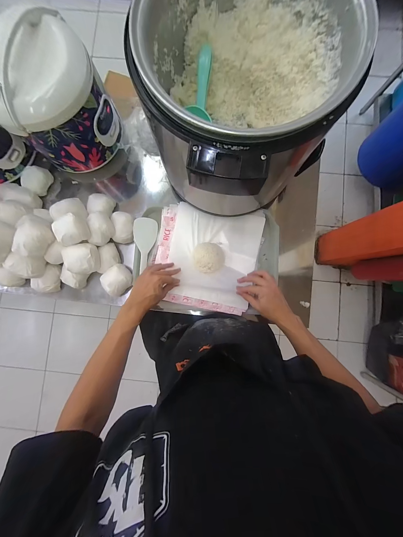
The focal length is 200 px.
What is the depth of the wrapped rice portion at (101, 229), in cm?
54.4
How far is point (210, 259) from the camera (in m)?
0.540
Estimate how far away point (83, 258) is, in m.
0.508
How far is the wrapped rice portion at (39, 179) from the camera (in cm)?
59.3
